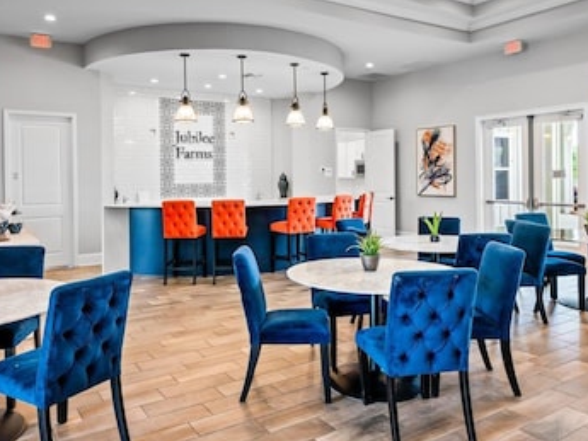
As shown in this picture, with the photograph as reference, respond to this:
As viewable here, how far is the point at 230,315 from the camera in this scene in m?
4.98

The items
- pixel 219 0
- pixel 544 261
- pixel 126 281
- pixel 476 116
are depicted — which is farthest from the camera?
pixel 476 116

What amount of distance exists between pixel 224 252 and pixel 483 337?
424 cm

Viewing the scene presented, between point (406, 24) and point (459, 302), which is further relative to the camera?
point (406, 24)

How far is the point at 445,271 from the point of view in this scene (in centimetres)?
254

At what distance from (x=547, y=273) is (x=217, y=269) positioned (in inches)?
153

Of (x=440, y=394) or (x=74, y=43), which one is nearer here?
(x=440, y=394)

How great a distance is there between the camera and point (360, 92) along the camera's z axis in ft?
32.6

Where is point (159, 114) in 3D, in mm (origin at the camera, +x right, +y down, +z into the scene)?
(-2348, -1853, 8845)

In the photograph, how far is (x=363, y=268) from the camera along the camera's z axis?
3.29m

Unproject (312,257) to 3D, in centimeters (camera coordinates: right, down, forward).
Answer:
(14, 28, 404)

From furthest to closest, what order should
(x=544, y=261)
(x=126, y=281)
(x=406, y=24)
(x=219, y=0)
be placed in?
(x=406, y=24) → (x=219, y=0) → (x=544, y=261) → (x=126, y=281)

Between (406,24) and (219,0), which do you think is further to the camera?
(406,24)

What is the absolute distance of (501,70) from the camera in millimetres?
7639

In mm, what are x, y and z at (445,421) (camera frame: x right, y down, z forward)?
(810, 1067, 2901)

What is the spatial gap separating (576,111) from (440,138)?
7.34ft

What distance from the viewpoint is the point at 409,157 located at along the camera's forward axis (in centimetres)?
933

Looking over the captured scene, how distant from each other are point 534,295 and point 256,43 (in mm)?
4337

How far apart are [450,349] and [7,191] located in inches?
259

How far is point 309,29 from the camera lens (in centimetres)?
652

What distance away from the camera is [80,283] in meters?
2.29

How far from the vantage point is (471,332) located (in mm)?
2908

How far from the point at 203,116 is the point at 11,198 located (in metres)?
3.54
